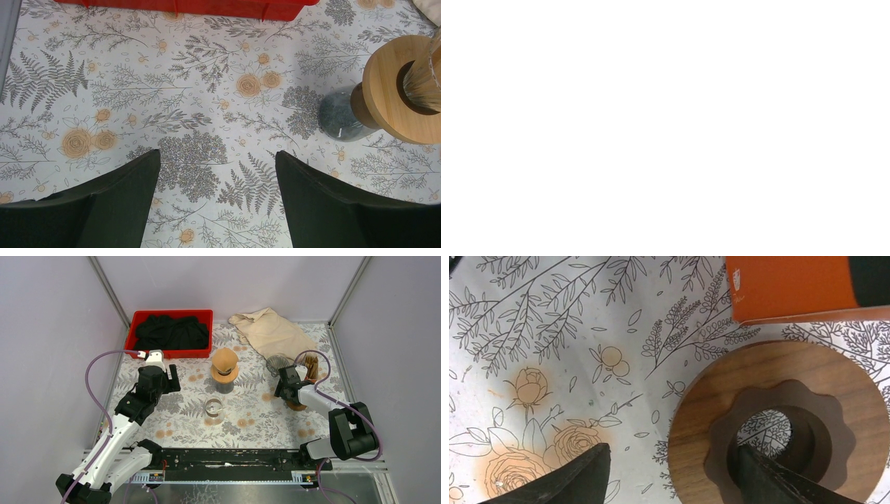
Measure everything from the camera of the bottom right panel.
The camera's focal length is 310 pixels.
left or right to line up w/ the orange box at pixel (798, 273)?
Right.

